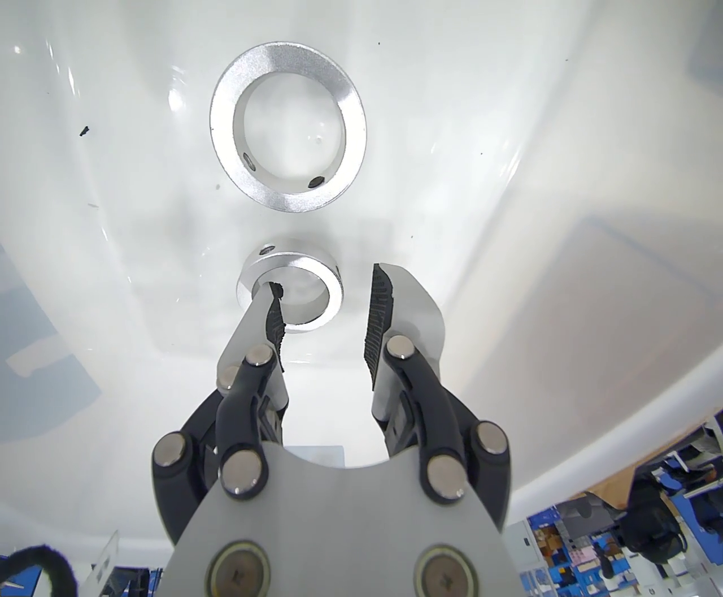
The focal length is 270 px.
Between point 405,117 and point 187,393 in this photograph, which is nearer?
point 405,117

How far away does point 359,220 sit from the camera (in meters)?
0.124

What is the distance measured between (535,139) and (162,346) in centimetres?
22.3

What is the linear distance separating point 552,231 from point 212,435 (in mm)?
175

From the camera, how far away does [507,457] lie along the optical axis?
6.7 centimetres

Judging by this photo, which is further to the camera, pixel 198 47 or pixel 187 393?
pixel 187 393

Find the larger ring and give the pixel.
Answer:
[222, 121]

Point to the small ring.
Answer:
(300, 258)

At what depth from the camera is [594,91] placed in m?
0.098

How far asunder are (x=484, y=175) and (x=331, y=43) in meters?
0.078

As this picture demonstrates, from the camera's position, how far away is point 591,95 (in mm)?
99

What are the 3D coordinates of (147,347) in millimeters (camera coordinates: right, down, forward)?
(-123, 33, 163)

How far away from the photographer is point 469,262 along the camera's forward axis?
5.73 inches

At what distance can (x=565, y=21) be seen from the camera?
0.083 metres

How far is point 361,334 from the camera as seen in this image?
17.3 centimetres

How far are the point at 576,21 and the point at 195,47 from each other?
131 mm

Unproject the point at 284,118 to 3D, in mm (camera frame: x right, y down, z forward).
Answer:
(-24, -63, 96)

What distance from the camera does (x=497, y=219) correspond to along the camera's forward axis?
0.429 feet
